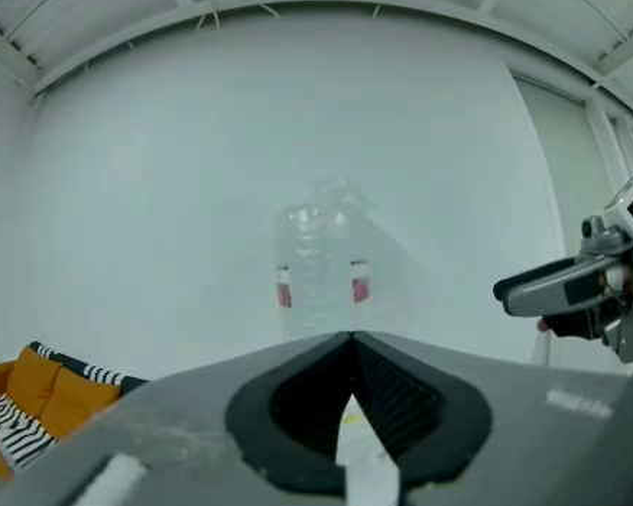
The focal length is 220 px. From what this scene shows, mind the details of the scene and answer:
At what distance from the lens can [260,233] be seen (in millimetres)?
820

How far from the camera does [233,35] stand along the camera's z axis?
0.851 metres

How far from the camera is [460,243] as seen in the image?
2.546 ft

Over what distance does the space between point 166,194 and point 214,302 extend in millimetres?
508

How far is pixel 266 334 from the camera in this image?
2.664 feet

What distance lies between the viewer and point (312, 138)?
0.817 m

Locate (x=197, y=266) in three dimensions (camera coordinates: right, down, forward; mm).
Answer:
(-473, 63, 830)

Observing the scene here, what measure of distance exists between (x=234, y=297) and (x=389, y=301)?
0.579 meters

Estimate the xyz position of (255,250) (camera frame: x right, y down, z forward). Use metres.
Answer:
(-0.232, -0.005, 0.819)

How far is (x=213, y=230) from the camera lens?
829mm

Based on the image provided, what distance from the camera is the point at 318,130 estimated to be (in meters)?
0.816

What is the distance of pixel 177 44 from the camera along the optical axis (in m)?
0.868

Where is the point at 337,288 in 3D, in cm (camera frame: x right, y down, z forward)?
(4.7, 8.1, 49.8)

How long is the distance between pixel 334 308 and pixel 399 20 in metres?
1.603

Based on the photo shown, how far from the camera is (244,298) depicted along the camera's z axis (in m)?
0.818

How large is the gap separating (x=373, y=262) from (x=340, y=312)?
1.146 ft

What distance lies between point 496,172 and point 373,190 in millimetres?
629

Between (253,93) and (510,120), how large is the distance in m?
1.364
